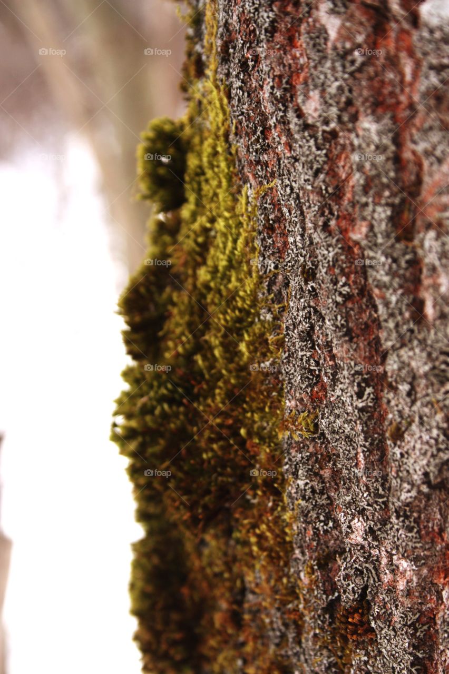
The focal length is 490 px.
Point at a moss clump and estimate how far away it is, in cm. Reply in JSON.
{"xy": [162, 164], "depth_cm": 15.7}
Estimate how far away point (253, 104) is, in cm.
11.4
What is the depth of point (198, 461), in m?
0.142
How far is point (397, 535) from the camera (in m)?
0.101
